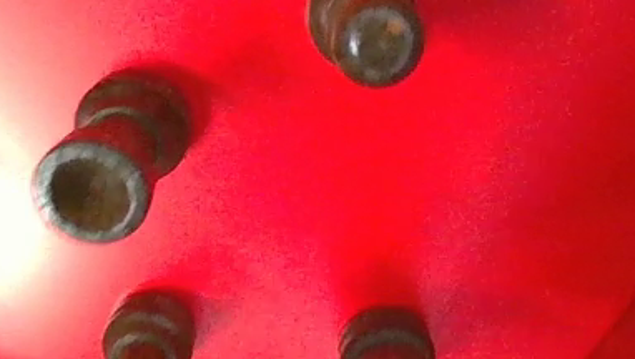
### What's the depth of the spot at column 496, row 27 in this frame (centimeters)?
10.8

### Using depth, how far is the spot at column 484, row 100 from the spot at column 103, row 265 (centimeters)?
6.8

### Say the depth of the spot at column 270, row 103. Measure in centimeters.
11.1

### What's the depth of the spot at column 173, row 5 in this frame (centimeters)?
10.6

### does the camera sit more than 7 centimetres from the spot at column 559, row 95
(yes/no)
Yes.

